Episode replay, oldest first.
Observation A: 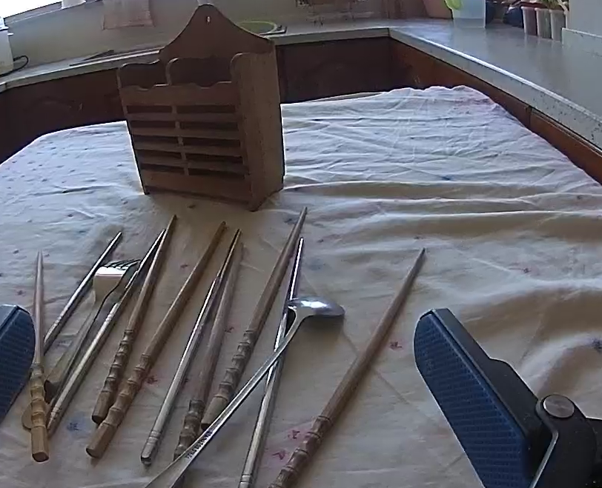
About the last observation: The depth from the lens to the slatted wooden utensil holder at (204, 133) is 39 centimetres.
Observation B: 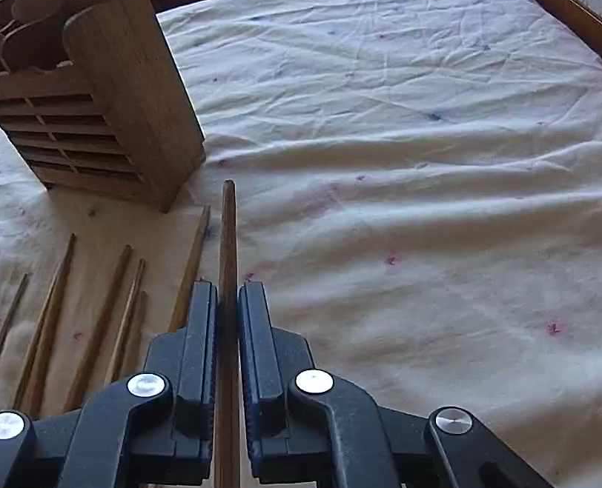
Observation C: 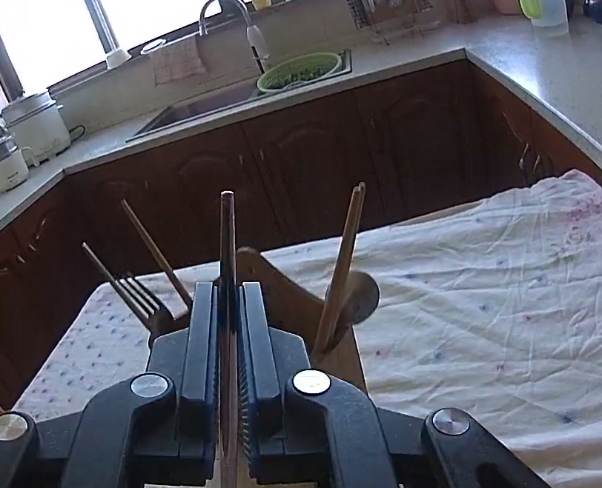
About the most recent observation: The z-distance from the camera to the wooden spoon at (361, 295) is 29 centimetres.
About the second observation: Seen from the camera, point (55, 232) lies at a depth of 30 centimetres.
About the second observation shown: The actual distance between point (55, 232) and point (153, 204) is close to 8 centimetres.
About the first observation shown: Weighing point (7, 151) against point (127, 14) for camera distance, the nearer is point (7, 151).
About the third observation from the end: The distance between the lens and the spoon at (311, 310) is 27 centimetres.
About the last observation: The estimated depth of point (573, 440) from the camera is 28 centimetres.
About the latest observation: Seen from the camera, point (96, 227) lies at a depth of 162 centimetres.
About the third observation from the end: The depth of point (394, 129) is 57 centimetres.
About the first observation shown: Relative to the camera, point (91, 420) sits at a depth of 21 centimetres.
